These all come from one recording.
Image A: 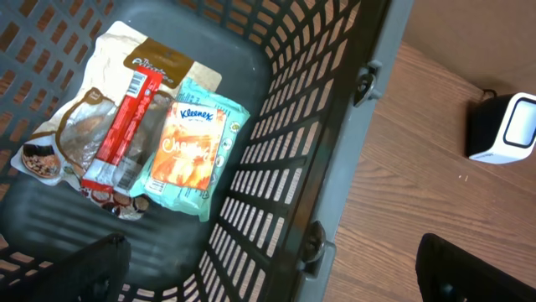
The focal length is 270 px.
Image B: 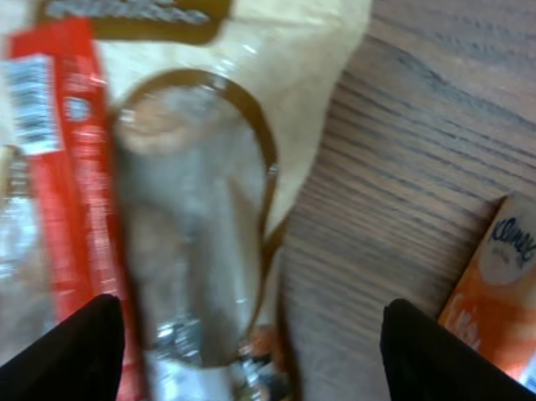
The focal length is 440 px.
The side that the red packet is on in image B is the left.
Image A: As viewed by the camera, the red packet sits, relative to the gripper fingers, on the left.
